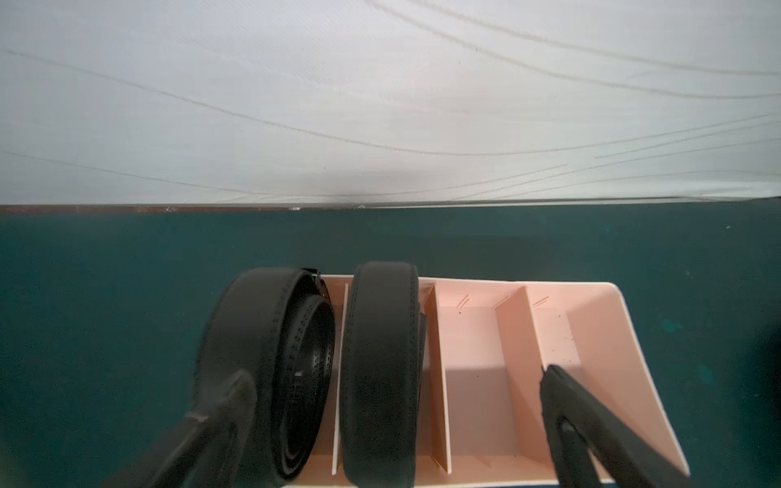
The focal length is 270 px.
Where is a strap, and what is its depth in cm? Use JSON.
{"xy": [386, 324], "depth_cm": 12.8}
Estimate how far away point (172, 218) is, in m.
0.314
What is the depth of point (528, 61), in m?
0.217
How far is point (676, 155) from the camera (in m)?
0.301
